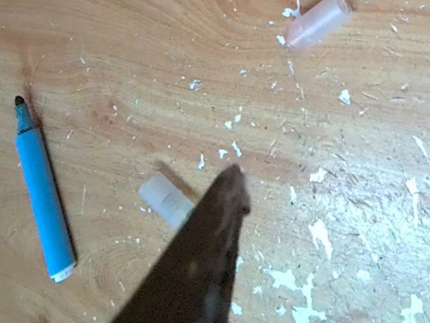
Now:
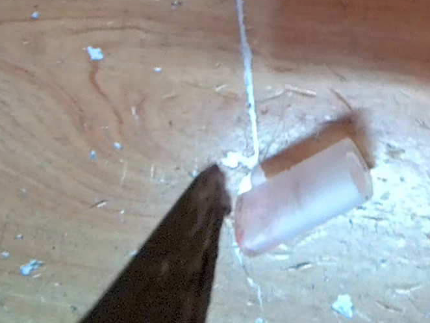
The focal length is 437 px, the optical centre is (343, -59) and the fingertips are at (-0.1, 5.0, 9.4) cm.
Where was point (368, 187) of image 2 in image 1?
[352, 19]
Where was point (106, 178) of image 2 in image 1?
[230, 29]
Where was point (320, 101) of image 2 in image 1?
out of view
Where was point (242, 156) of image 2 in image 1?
[291, 10]
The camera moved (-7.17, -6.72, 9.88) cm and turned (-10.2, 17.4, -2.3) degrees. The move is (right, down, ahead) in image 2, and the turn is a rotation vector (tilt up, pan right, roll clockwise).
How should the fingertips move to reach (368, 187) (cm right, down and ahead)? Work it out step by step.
Same point in image 1: (352, 19)
Lens distortion: small
Corrected for the turn = (352, 19) rotated by (10.2, -17.4, 2.3) degrees = (215, -61)
Shift in y = -61 − 187 = -248 px
Pixels from centre = -61 − (-59) = -2 px
Depth = (focal length × move down − pixels from centre × move ahead) ÷ shift = (437 × (-6.72) − (-2) × 9.88) ÷ (-248) = (-2936.64 − (-19.76)) ÷ (-248) = -2916.88 ÷ (-248) = 11.8 cm
Right of the camera ≈ 0.7 cm
Down from the camera ≈ 6.2 cm
From the fingertips = (right, down, depth) − fingertips = (0.7, 6.2, 11.8) − (-0.1, 5.0, 9.4) = (0.8, 1.2, 2.4) cm
Between the fingers? no
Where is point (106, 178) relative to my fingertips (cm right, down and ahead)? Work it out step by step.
Same point in image 1: (230, 29)
Lens distortion: small
Corrected for the turn = (230, 29) rotated by (10.2, -17.4, 2.3) degrees = (73, -52)
Shift in y = -52 − 178 = -230 px
Pixels from centre = -52 − (-59) = 7 px
Depth = (focal length × move down − pixels from centre × move ahead) ÷ shift = (437 × (-6.72) − 7 × 9.88) ÷ (-230) = (-2936.64 − 69.16) ÷ (-230) = -3005.8 ÷ (-230) = 13.1 cm
Right of the camera ≈ -7.1 cm
Down from the camera ≈ 6.7 cm
From the fingertips = (right, down, depth) − fingertips = (-7.1, 6.7, 13.1) − (-0.1, 5.0, 9.4) = (-7.0, 1.7, 3.7) cm
Between the fingers? no
